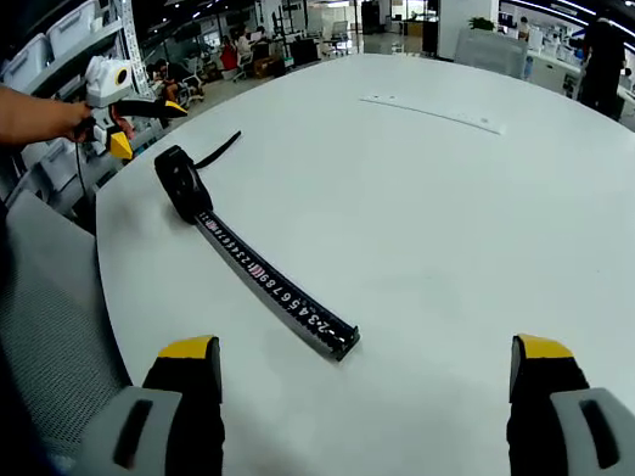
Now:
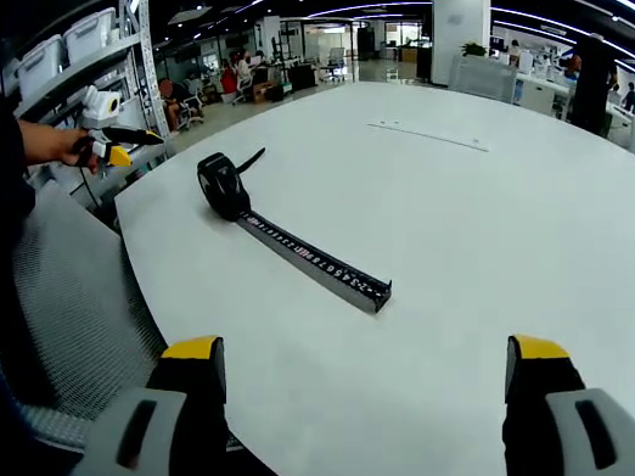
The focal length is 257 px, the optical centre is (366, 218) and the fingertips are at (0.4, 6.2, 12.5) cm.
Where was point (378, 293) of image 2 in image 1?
[342, 338]
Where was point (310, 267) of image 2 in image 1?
[263, 293]
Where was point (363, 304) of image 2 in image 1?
[325, 351]
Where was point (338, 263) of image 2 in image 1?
[296, 291]
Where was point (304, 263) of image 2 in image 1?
[256, 287]
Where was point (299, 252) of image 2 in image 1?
[253, 271]
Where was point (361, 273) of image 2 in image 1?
[322, 308]
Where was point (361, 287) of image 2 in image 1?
[321, 328]
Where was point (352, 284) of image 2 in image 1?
[310, 322]
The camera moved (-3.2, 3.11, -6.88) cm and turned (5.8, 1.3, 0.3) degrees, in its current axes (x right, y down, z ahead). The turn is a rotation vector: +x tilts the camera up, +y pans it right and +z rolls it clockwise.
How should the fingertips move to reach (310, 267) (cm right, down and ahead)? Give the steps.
In image 1: (263, 293)
Lens distortion: too large to triangulate
Depth ≈ 25.5 cm
Right of the camera = (x - centre x) × depth / focal length = (310 - 366) × 25.5 / 257 = -5.6 cm
Down from the camera = (y - centre y) × depth / focal length = (267 - 218) × 25.5 / 257 = 4.9 cm
Offset = (right, down, depth) - fingertips = (-5.6, 4.9, 25.5) - (0.4, 6.2, 12.5) = (-6.0, -1.3, 13.0) cm
Between the fingers? no
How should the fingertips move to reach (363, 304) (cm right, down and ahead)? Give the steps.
In image 1: (325, 351)
Lens distortion: too large to triangulate
Depth ≈ 22.6 cm
Right of the camera ≈ -0.3 cm
Down from the camera ≈ 7.9 cm
Offset = (right, down, depth) - fingertips = (-0.3, 7.9, 22.6) - (0.4, 6.2, 12.5) = (-0.7, 1.7, 10.1) cm
Between the fingers? no
